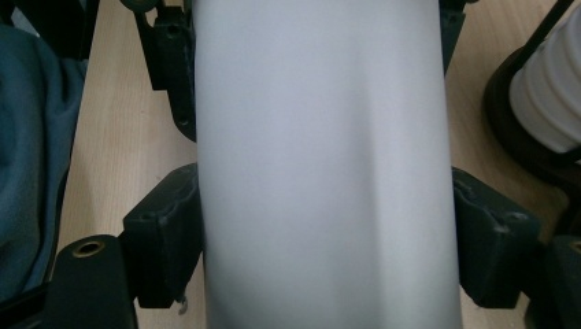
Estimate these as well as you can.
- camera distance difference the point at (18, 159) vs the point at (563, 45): 0.027 m
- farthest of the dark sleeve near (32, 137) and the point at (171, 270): the dark sleeve near (32, 137)
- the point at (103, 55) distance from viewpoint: 0.238 m
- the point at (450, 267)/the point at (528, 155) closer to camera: the point at (450, 267)
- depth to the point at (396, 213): 0.065 m
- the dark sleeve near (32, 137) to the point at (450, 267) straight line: 0.233 m
